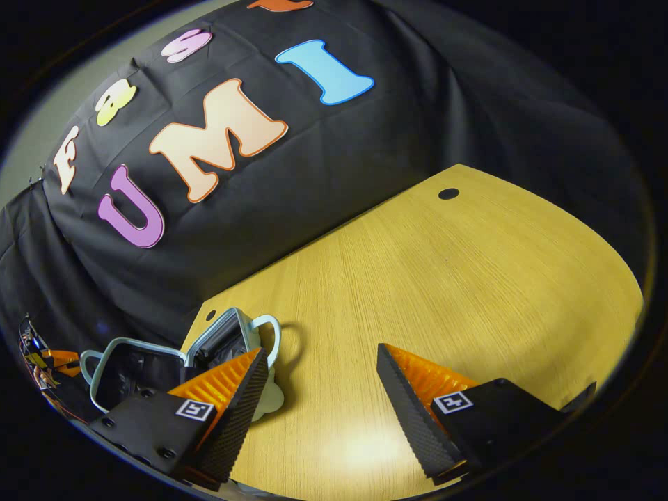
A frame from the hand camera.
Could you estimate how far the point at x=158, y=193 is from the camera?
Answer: 537 millimetres
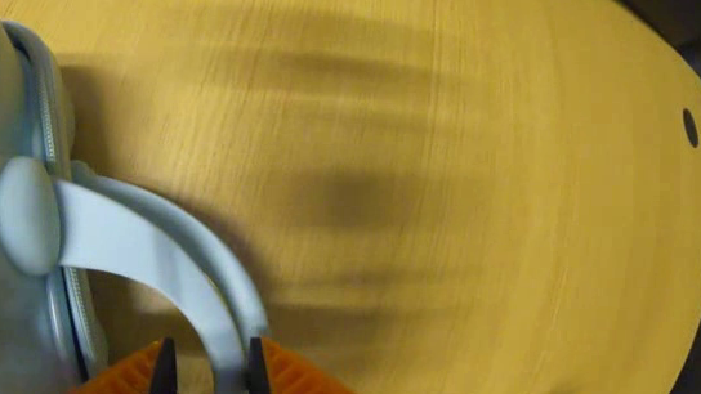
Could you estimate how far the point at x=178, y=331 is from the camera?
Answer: 164 millimetres
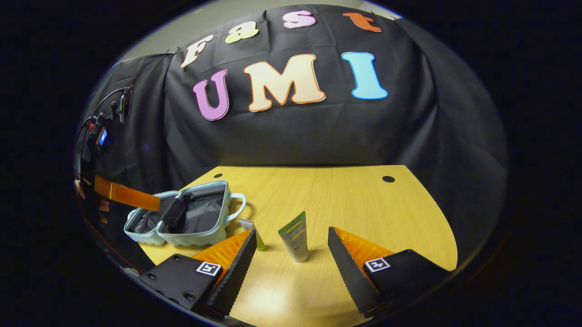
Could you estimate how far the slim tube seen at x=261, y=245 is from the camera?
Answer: 285 millimetres
